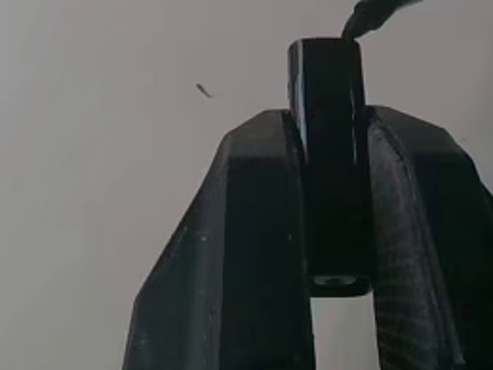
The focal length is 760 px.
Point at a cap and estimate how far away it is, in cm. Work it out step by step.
Location: (328, 94)
Edges: (322, 39), (341, 296)
Apparent span = sqrt((341 - 322)^2 + (296 - 39)^2) = 258 px
Real span ≈ 3.3 cm
Depth = focal length * real span / apparent span = 760 * 3.3 / 258 = 9.7 cm
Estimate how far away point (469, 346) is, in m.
0.060
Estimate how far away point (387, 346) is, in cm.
8.1
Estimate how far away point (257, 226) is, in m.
0.069
